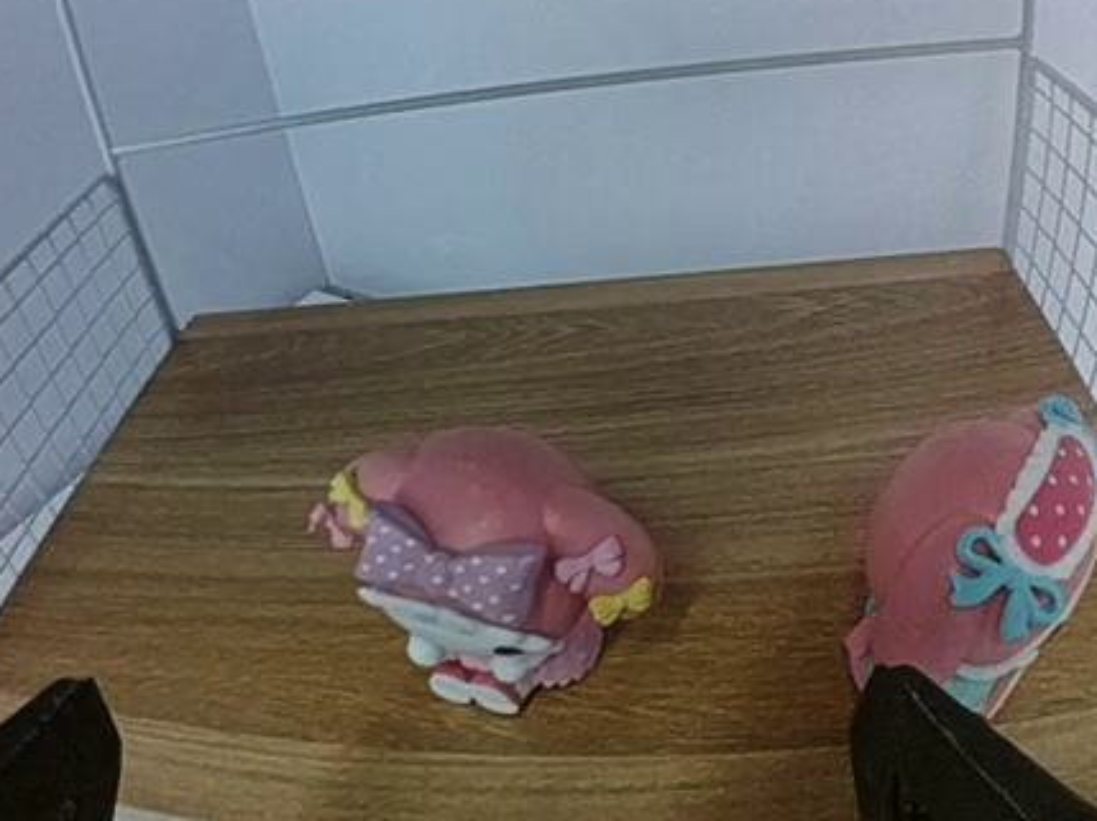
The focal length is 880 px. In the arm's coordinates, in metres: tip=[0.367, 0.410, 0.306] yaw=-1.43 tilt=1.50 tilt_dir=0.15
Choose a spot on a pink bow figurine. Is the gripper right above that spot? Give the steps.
Pink bow figurine: pixel (489, 574)
Where the gripper would land: below the image
Offset right in the image ≈ 0.001 m
Offset up in the image ≈ 0.034 m
Image right, in the arm's axes = (cos(yaw), sin(yaw)) = (cos(-1.43), sin(-1.43)) = (0.140, -0.990)
Image up, in the arm's axes = (-sin(yaw), cos(yaw)) = (0.990, 0.140)
Move = offset right × image right + offset up × image up = 0.001 × (0.140, -0.990) + 0.034 × (0.990, 0.140) = (0.034, 0.004) m
New position = tip + move = (0.367, 0.410) + (0.034, 0.004) = (0.401, 0.414) m
Distance to move = √(0.034² + 0.004²) = 0.034 m
Lined up (within 0.02 m)? 0.034 ≥ 0.02, so no
